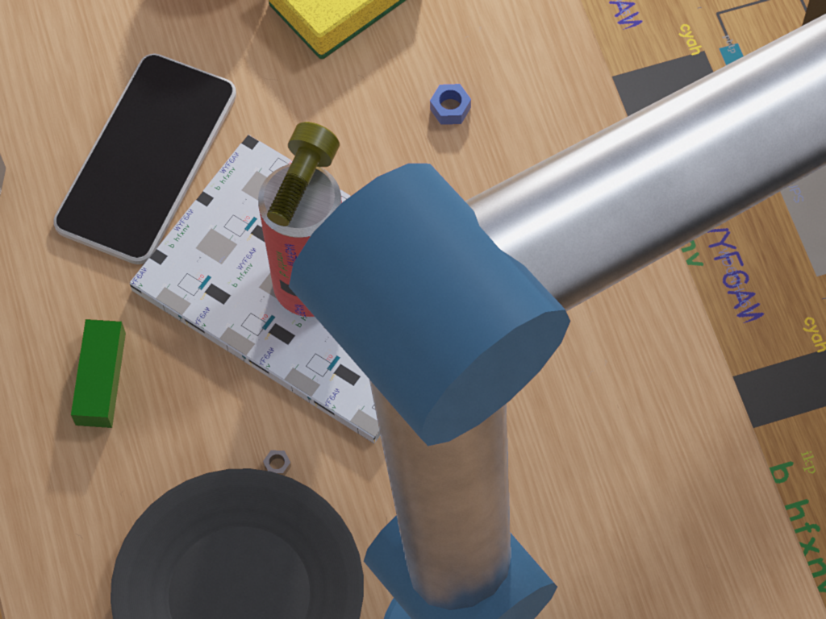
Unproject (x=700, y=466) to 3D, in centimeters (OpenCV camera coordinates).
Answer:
(19.3, 10.5, 141.0)

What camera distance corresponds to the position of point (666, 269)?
1.469 m

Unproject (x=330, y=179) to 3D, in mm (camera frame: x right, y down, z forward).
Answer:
(-53, -83, 1338)

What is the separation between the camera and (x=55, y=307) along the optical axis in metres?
1.464

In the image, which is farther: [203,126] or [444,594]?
[203,126]

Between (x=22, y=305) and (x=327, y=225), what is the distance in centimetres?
70.1

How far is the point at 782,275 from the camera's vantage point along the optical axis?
2.146 metres

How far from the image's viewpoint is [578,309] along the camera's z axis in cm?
145.7

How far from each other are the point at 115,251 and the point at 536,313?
729 mm

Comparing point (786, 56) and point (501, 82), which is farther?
point (501, 82)

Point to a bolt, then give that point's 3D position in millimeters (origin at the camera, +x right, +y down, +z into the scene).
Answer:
(308, 157), at (-65, -95, 1318)

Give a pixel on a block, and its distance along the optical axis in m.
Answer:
(98, 373), 1.421 m

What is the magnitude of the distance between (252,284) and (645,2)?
3.134 feet

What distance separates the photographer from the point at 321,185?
133.5 centimetres

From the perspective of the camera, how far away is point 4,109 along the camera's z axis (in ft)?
5.016

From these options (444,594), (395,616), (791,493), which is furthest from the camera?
(791,493)

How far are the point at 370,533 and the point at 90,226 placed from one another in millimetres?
299

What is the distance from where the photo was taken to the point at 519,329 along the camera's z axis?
78.8 cm

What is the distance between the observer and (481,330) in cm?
78.2
